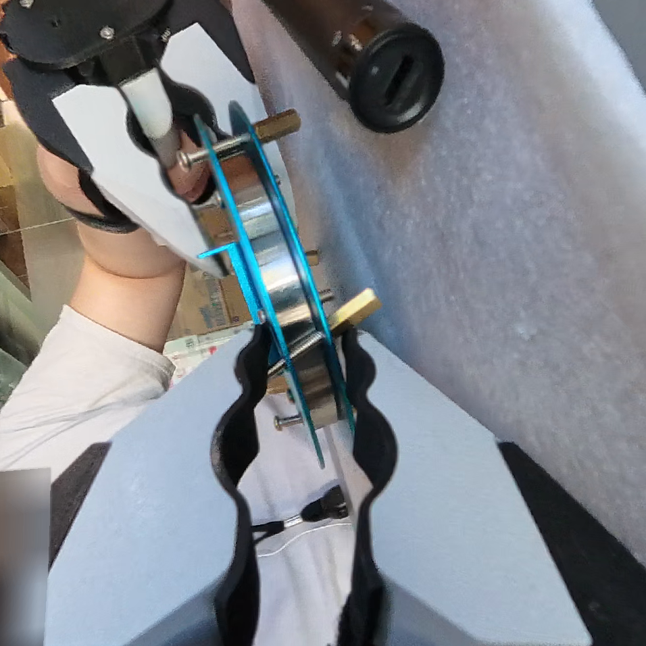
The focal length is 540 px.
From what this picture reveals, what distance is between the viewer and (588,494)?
0.264 feet

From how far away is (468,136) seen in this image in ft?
0.310

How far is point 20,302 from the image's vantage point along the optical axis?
4.350 m

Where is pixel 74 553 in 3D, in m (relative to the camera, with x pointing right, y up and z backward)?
(-0.034, -0.032, -0.071)

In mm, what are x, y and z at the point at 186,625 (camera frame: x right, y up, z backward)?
(-17, -38, -62)

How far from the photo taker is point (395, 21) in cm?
9.1

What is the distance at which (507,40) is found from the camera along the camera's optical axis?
7.9cm

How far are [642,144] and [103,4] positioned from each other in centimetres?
25.1

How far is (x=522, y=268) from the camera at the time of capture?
8.7cm

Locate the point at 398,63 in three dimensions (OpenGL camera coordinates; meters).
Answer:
(0.012, 0.041, -0.094)

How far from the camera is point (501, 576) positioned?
6.9 centimetres

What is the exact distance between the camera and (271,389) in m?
0.173

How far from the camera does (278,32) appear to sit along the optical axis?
20.7 cm
